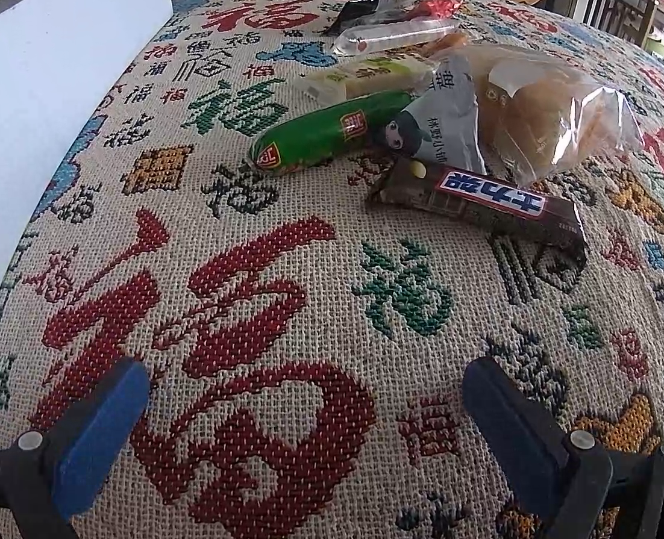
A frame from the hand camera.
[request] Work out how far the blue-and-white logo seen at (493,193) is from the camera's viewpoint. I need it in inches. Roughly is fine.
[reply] approx. 5 in
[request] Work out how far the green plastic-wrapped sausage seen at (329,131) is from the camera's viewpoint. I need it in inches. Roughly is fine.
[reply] approx. 6 in
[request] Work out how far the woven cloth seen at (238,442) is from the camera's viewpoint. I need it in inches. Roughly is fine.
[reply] approx. 4 in
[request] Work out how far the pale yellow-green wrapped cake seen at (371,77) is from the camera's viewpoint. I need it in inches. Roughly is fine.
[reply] approx. 8 in
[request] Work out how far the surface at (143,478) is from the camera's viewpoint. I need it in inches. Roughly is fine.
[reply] approx. 3 in
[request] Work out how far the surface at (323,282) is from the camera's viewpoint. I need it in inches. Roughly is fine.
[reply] approx. 5 in
